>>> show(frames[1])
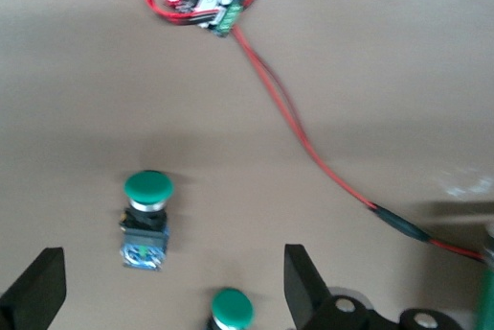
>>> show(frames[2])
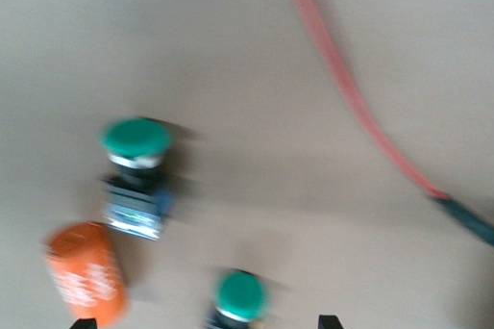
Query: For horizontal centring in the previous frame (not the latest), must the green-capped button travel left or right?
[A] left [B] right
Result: B
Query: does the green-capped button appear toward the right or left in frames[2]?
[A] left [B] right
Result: A
